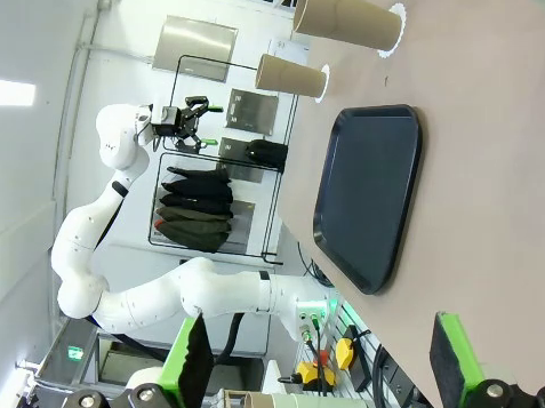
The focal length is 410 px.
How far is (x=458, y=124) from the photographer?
1.365ft

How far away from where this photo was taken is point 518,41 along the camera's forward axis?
1.076 feet

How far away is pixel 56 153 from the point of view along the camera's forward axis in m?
3.92

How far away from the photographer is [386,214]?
552 mm

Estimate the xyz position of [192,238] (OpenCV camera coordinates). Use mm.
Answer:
(-840, 356, 4269)

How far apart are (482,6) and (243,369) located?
551.5 centimetres

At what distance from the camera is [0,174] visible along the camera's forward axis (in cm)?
273.2

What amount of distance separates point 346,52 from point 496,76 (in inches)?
20.12

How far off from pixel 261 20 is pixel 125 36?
1.49 m

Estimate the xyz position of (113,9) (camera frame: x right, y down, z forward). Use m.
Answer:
(-1.758, -2.089, 3.925)

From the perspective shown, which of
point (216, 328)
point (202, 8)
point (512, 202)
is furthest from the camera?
point (216, 328)

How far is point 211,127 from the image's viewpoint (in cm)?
438.4

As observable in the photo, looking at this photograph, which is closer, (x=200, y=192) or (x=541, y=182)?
(x=541, y=182)

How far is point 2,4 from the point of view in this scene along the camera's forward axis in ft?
6.87

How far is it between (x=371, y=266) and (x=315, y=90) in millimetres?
530

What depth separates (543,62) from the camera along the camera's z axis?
29.3 cm

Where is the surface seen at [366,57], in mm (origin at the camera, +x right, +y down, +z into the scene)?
(168, -270, 713)

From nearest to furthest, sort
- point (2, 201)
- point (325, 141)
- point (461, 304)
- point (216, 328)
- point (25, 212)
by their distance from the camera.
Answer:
point (461, 304) < point (325, 141) < point (2, 201) < point (25, 212) < point (216, 328)

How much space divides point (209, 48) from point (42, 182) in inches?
86.95

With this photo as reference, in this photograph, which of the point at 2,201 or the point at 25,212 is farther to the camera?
the point at 25,212

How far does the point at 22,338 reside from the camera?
135.67 inches

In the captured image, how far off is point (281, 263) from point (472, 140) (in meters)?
4.27

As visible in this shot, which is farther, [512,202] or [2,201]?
[2,201]
